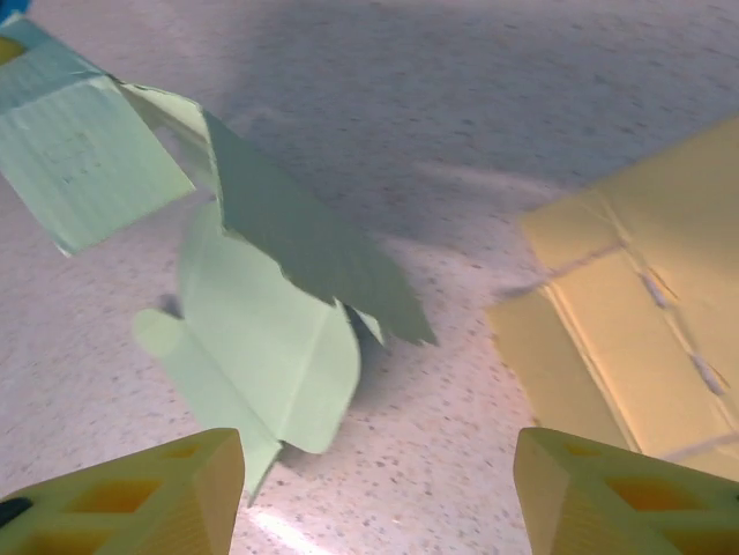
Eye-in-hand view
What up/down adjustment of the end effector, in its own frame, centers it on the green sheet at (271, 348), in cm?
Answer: Move 10.7cm down.
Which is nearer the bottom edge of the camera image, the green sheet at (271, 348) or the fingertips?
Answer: The fingertips are nearer the bottom of the camera image than the green sheet at (271, 348).
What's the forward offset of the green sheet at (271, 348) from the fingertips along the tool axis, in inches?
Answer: 7.5in.
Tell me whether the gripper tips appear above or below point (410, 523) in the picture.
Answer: The gripper tips appear above point (410, 523) in the picture.
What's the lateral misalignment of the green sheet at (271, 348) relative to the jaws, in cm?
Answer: My estimate is 7.1cm left.
